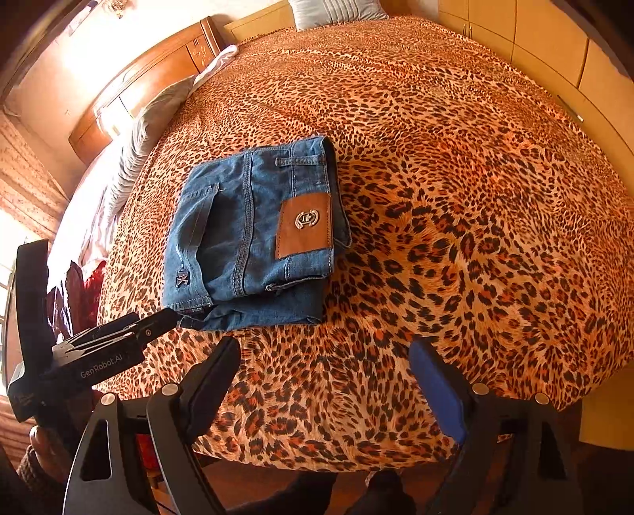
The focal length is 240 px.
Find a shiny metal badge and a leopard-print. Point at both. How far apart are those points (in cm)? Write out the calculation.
Shiny metal badge: at (304, 218), depth ≈ 23.0 cm
Leopard-print: at (491, 222), depth ≈ 23.1 cm
Gap in the image plane ≈ 21.9 cm
Depth gap = 23.1 − 23.0 = 0.1 cm
Total distance = √(gap in the image plane² + depth gap²) = √(21.9² + 0.1²) = 21.9 cm
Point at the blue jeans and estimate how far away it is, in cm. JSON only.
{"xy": [260, 222], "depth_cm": 23.9}
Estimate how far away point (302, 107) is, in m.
0.403
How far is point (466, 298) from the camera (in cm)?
20.9
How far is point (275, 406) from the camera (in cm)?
21.5
